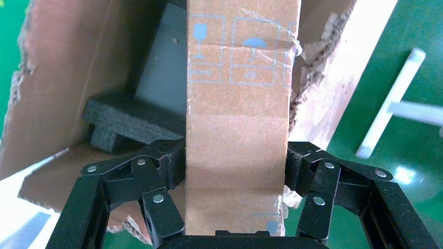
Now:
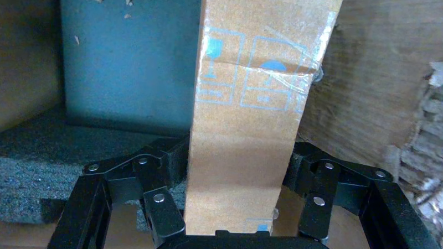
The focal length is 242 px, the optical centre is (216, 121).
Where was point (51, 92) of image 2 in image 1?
[126, 82]
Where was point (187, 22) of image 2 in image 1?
hidden
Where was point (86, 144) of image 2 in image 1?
[146, 114]
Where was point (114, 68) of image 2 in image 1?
[170, 79]
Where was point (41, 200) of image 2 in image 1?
[117, 136]
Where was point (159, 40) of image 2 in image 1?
hidden
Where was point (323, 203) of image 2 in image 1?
on the gripper
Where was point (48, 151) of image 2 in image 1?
[129, 111]
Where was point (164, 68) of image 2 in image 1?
hidden
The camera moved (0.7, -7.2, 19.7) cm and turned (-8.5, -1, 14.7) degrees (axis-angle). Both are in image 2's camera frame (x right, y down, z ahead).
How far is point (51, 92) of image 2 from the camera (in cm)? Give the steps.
In image 1: (126, 82)
Lens distortion: small
Without the rotation = (126, 82) rotated by (8.5, 1, -14.7) degrees = (117, 69)
Disparity in x = 117 − 51 = 66 px
Pixels from centre = 117 − 216 = -99 px
Depth = (focal length × move right − pixels from centre × move ahead) / disparity = (242 × 0.7 − (-99) × 19.7) / 66 = (169.4 − (-1950.3)) / 66 = 2119.7 / 66 = 32.1 cm
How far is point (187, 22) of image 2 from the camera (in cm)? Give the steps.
In image 1: hidden, so can't triangulate
Depth by eye ≈ 28.3 cm
